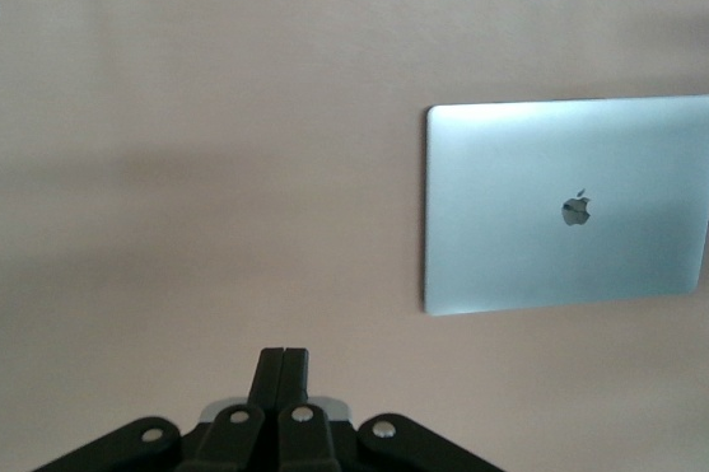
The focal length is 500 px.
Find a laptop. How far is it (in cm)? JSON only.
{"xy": [564, 202], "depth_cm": 48.6}
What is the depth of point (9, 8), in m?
0.398
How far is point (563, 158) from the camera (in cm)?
47.5
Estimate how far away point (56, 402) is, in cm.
48.3
